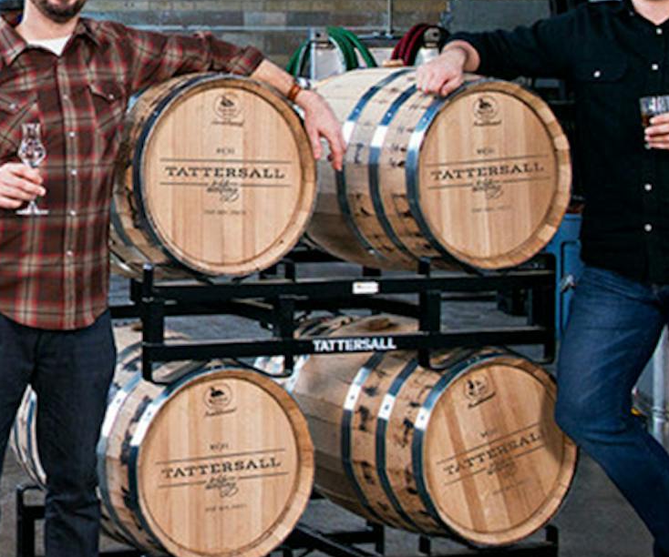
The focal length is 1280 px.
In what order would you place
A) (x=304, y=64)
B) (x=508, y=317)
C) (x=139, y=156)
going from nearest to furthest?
(x=139, y=156) → (x=508, y=317) → (x=304, y=64)

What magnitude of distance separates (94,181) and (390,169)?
81cm

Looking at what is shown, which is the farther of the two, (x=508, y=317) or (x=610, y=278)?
(x=508, y=317)

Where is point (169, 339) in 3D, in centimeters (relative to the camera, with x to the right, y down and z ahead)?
(-44, 16, 340)

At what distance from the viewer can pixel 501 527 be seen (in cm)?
357

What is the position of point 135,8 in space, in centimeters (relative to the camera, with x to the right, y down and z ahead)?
(-223, -304, 1408)

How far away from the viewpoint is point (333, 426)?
3.63m

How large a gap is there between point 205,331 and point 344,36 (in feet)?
7.58

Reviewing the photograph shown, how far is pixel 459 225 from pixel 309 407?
2.33 feet

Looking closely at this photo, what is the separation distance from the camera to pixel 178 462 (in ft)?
10.7

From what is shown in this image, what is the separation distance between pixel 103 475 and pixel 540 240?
134 cm

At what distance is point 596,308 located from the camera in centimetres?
338

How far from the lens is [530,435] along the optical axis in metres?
3.63

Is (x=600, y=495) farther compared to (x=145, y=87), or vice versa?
(x=600, y=495)

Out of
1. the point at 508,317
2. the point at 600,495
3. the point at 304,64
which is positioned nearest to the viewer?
the point at 600,495

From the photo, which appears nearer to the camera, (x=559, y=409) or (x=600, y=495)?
(x=559, y=409)

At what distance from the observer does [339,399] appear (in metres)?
3.62

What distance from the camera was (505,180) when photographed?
11.5ft

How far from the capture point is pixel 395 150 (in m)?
3.38

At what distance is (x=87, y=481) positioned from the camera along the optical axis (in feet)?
10.3

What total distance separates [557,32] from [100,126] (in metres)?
1.28

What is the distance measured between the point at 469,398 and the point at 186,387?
0.78 metres

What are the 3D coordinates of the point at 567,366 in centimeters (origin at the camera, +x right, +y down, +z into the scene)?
(60, 23, 341)
